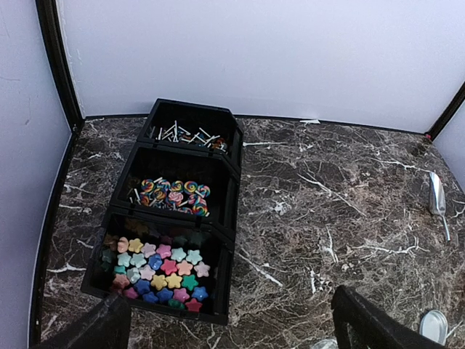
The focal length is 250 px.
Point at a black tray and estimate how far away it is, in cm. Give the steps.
Pixel: (216, 120)
Edge pixels: (149, 114), (242, 144)
Size in pixels = sqrt((242 - 149)^2 + (144 - 114)^2) = 98 px
Real size ≈ 18.3 cm
Distance from the camera = focal length * real size / size in pixels = 250 * 18.3 / 98 = 46.7 cm
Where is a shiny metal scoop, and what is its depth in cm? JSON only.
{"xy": [437, 189], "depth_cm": 46.2}
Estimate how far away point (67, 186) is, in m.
0.399
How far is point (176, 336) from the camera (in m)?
0.285
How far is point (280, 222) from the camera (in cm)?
42.0
